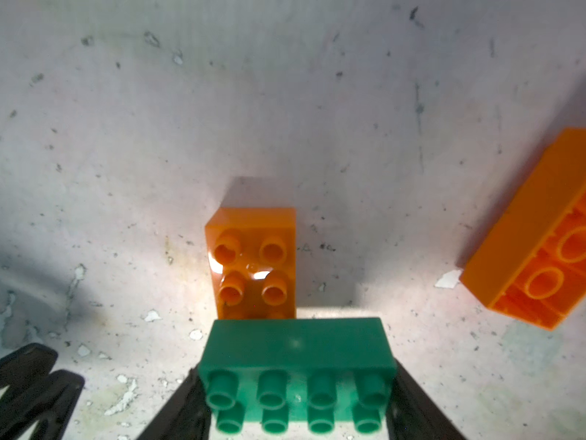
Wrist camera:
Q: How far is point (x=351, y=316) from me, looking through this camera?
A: Approx. 126 mm.
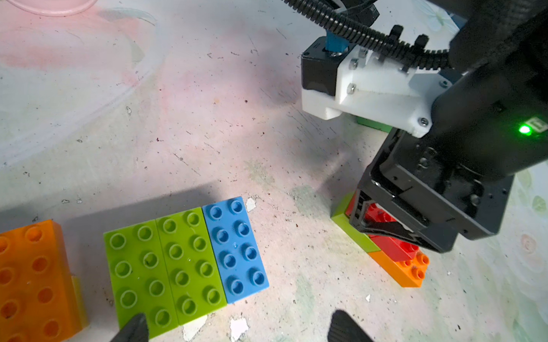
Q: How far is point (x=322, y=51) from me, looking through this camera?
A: Approx. 186 mm.
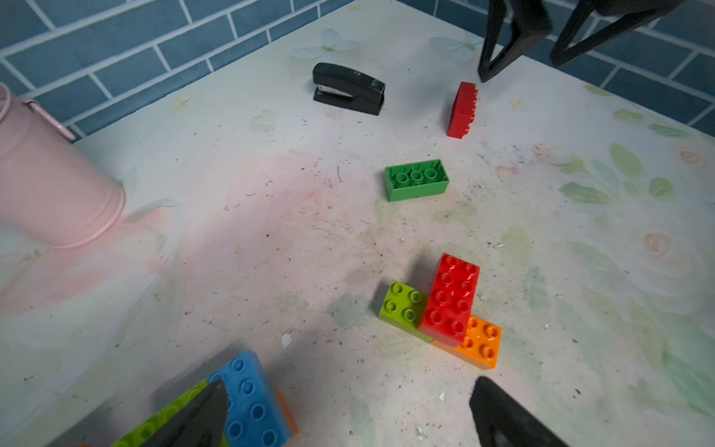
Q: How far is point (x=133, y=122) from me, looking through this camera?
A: Approx. 356 mm.
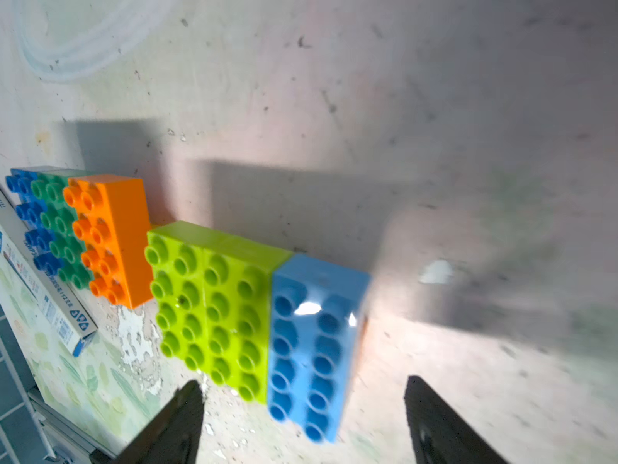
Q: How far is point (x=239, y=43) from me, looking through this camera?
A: Approx. 117 mm.
